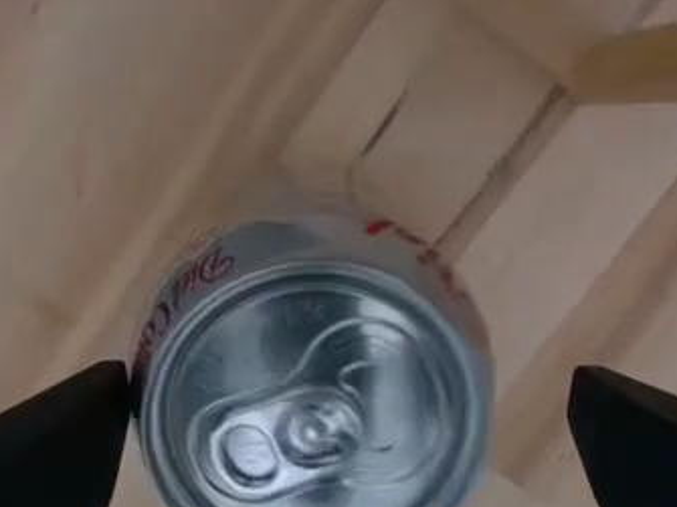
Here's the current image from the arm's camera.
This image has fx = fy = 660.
### If I'm looking through this camera, how far away is the silver Diet Coke can at column 314, row 396?
0.092 m.

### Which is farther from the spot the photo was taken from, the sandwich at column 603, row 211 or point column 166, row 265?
Not in view.

### If you stretched a string from point column 564, row 108 straight to point column 271, row 451, how long would it be?
0.164 m.

### Measure how far point column 239, row 265 and point column 322, row 400 are from each other.
0.023 m.

